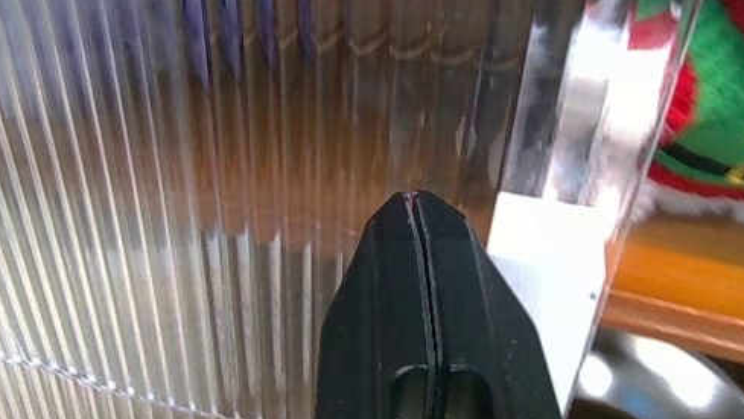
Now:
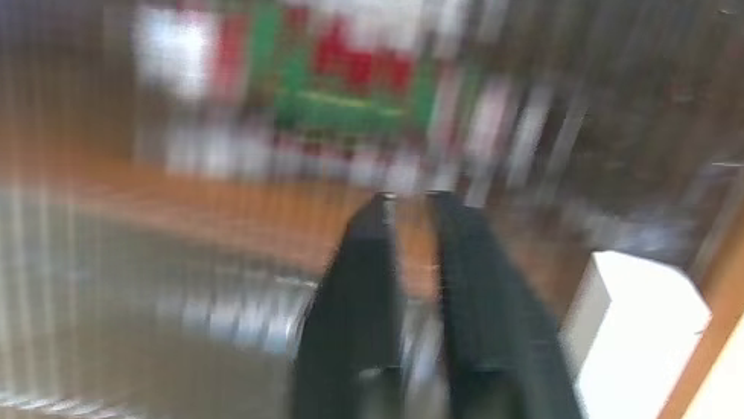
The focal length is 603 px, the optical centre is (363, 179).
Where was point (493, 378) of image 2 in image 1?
on the gripper
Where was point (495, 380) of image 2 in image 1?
on the gripper
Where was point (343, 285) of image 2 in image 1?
on the gripper
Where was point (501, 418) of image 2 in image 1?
on the gripper
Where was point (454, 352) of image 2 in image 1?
on the gripper
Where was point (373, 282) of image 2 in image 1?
on the gripper
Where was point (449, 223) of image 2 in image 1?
on the gripper
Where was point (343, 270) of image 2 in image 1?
on the gripper
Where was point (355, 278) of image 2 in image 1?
on the gripper
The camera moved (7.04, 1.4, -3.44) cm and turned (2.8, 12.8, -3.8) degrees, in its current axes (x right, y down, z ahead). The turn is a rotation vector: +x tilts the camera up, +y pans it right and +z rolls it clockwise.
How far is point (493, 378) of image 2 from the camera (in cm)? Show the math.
Match in image 1: it moves with the camera, so can't triangulate
Estimated depth ~ 7.1 cm
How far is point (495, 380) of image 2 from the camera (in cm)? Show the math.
Match in image 1: it moves with the camera, so can't triangulate
Estimated depth ~ 7.1 cm
